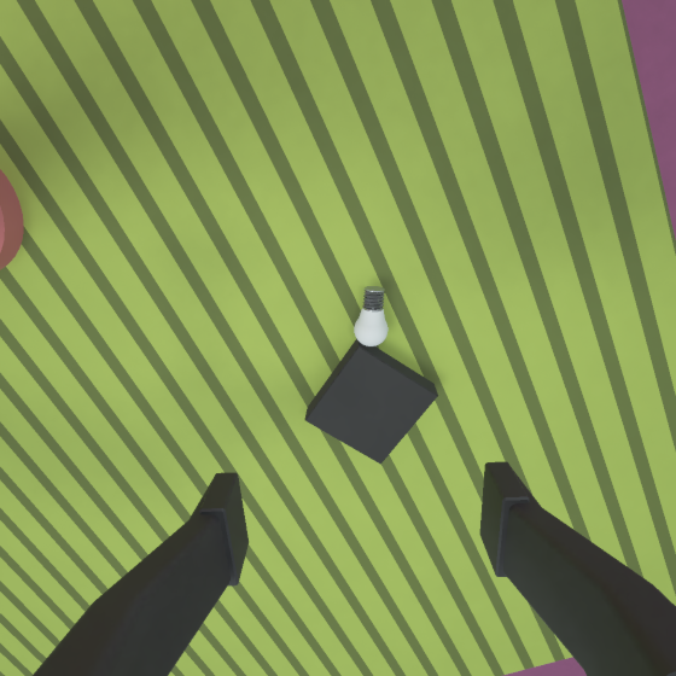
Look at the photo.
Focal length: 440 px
Find how much deeper the box at column 371, row 401 is than point column 324, row 44 in this image.
(1) 6 centimetres (2) 2 centimetres (3) 3 centimetres
1
is point column 242, row 473 nearer to camera compared to the bulb at column 372, row 318
(1) Yes (2) No
2
Depth reading at point column 426, row 151?
(1) 102 centimetres (2) 52 centimetres (3) 27 centimetres (4) 14 centimetres
3
What's the z-distance of point column 58, row 600 from the camera?
(1) 66 centimetres (2) 167 centimetres (3) 42 centimetres (4) 105 centimetres
3
Where along the depth axis is point column 296, row 9, counting from the camera?
(1) 17 centimetres (2) 24 centimetres (3) 8 centimetres (4) 12 centimetres
2
what is distance of point column 496, row 592 to the camera
(1) 39 centimetres (2) 23 centimetres
1
Estimate how far from the lens point column 254, row 449 is.
(1) 63 centimetres (2) 35 centimetres (3) 10 centimetres (4) 19 centimetres
2
